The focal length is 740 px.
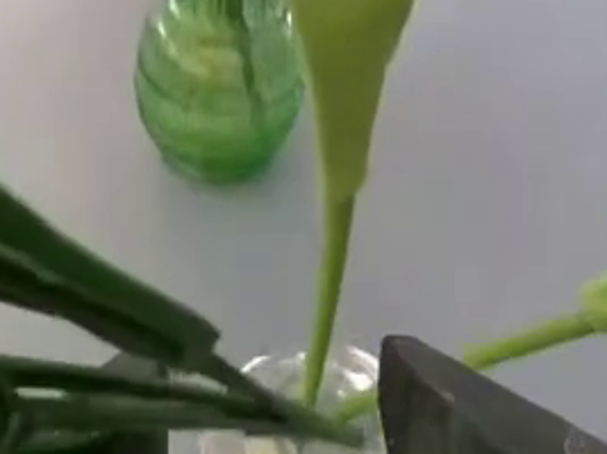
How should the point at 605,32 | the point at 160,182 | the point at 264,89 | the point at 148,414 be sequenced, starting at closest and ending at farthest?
the point at 148,414
the point at 264,89
the point at 160,182
the point at 605,32

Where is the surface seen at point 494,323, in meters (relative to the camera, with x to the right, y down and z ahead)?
(0.079, 0.041, 0.323)

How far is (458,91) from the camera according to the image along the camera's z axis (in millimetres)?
406

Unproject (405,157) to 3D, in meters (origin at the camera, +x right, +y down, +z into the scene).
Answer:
(0.048, -0.034, 0.372)

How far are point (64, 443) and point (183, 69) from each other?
0.237 metres

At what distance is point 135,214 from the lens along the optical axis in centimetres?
32.5

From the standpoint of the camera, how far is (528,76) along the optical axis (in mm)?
421

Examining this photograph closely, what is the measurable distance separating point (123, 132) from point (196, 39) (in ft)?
0.284

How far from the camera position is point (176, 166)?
0.334 metres

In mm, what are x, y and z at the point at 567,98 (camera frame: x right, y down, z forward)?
(138, -68, 414)

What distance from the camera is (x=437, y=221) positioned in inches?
13.84

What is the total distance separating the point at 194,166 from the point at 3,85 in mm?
116

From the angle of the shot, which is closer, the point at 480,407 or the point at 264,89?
the point at 480,407

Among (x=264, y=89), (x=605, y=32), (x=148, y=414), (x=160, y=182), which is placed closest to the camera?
(x=148, y=414)

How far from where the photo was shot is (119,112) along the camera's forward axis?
360 mm

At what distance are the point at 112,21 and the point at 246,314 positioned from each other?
19.3cm

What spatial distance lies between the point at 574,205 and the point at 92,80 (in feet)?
0.804

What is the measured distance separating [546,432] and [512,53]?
0.384 metres

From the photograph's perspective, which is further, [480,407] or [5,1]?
[5,1]

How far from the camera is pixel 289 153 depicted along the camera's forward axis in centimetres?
36.1

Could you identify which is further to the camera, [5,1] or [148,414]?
[5,1]

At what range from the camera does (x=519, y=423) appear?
0.260 ft

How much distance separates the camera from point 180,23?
0.285 metres
